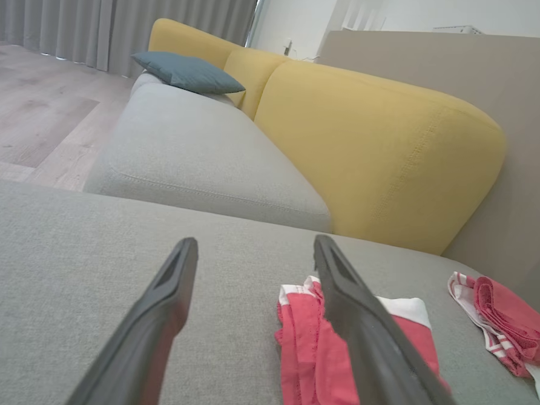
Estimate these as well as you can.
The spot at pixel (287, 154) — depth (millimetres)? No need to be exact. Approximately 1162 mm.
The spot at pixel (103, 315) — depth (millimetres)? No need to be exact. Approximately 220 mm.
The blue pillow seen at (187, 72) — depth (millimetres)? No need to be exact. Approximately 1555 mm.
